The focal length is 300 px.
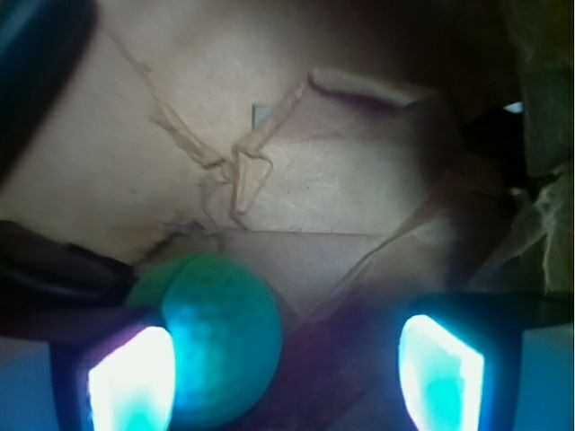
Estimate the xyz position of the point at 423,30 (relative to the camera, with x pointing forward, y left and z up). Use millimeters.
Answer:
(89, -48, 60)

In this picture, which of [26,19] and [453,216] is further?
[453,216]

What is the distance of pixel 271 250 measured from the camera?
3.54 inches

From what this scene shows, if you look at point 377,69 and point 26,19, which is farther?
point 377,69

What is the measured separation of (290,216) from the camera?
0.294 feet

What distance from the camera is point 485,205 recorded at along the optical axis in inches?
3.53

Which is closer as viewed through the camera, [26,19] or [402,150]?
[26,19]

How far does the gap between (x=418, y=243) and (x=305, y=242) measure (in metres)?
0.036

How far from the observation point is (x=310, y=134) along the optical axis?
87 millimetres

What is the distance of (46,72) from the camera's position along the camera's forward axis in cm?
7.2

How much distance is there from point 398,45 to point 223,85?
57 mm

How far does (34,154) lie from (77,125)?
0.047ft

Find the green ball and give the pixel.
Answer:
[220, 346]

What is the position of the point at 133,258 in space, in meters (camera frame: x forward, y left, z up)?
(0.084, 0.040, -0.011)

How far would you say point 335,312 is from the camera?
0.092 meters

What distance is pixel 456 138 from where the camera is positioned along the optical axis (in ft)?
0.302

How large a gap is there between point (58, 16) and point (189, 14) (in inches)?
1.33

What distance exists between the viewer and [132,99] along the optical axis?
0.080 m
